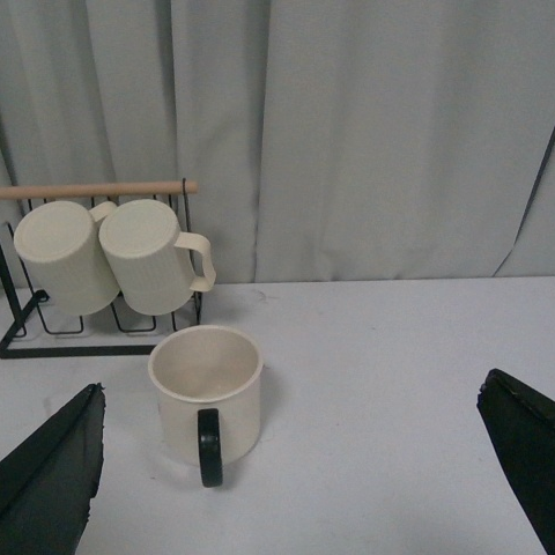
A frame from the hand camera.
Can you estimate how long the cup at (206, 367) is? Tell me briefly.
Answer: In real life, the cup at (206, 367) is about 11.9 cm long.
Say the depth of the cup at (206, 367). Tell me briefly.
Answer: The estimated depth of the cup at (206, 367) from the camera is 44.2 cm.
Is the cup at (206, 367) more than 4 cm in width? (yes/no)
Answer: Yes.
